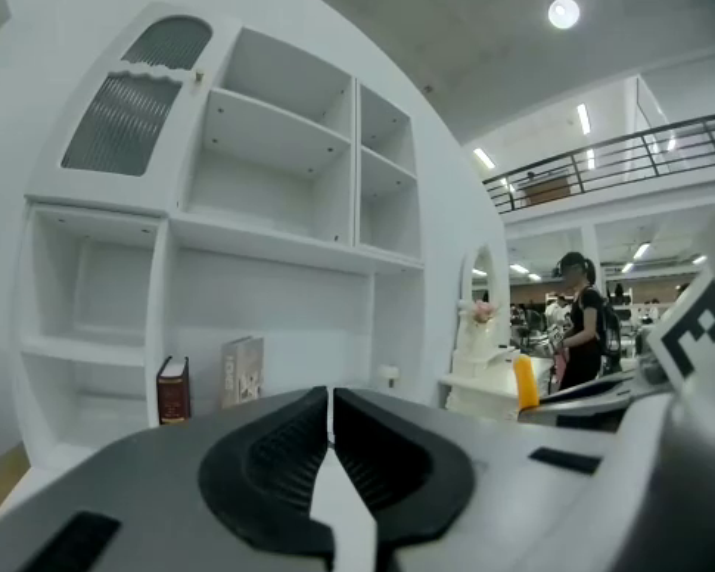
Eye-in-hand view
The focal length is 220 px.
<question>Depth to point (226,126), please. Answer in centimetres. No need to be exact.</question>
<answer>45</answer>
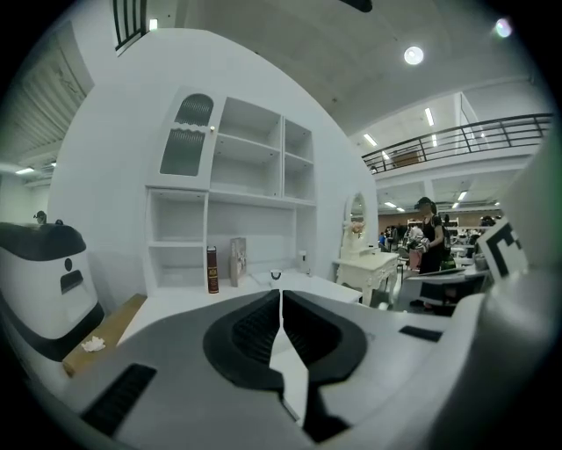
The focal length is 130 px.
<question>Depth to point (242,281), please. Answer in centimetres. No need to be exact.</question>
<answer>78</answer>
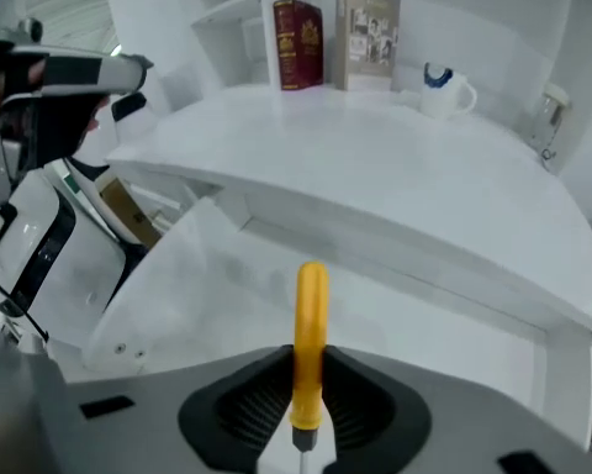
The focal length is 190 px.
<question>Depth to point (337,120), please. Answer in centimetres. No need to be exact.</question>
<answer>24</answer>
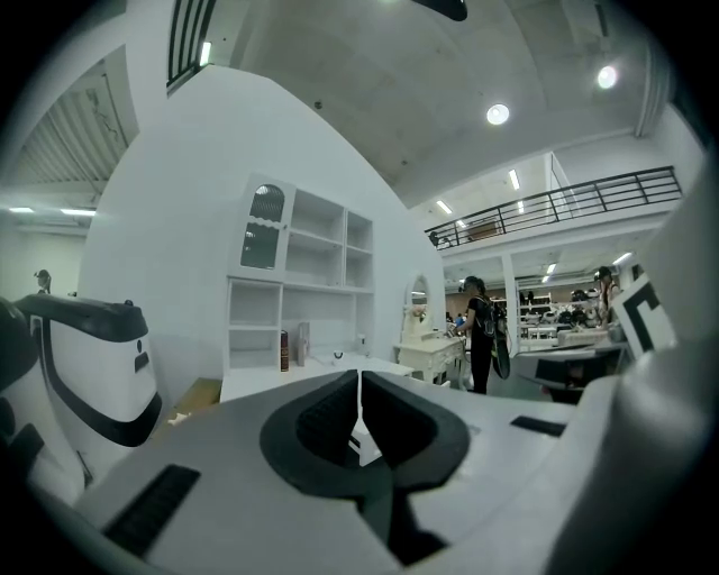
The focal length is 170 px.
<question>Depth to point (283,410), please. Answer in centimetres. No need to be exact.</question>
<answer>6</answer>
